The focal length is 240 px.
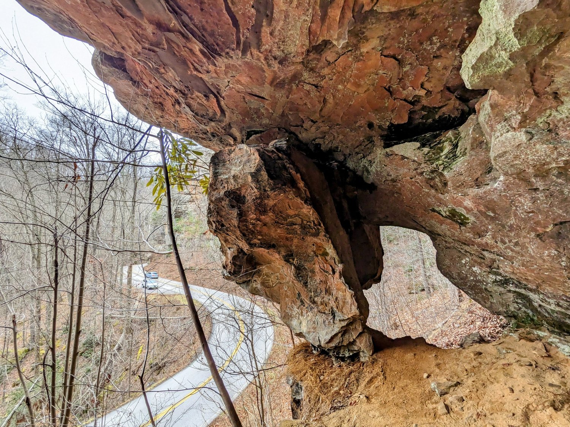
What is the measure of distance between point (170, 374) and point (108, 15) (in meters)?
8.42

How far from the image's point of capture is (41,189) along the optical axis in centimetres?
333

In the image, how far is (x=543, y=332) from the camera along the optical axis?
271 cm

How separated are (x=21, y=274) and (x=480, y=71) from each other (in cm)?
663

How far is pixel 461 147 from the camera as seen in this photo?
7.69 feet

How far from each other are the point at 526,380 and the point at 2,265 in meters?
6.39

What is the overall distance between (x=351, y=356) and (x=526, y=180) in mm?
2745

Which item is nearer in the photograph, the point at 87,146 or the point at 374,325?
the point at 87,146

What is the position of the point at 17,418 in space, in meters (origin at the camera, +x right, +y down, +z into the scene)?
(-5.17, 3.98, 4.68)

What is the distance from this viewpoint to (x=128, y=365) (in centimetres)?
575

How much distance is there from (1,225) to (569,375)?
24.2ft

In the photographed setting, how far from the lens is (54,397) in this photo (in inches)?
98.5

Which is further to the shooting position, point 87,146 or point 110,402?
point 110,402

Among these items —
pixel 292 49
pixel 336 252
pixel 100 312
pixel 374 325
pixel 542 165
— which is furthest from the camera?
pixel 374 325

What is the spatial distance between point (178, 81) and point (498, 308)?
485 centimetres

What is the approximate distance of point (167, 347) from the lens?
263 inches

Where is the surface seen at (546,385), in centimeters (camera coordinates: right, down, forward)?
(223, 146, 206)

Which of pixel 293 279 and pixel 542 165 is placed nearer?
pixel 542 165

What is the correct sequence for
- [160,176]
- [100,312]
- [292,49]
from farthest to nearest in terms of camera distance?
[100,312], [160,176], [292,49]

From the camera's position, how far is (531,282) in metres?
2.60

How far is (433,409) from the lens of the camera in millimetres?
2250

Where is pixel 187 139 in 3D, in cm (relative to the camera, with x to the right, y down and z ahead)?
(-125, -95, 312)

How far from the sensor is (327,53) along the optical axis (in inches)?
87.4
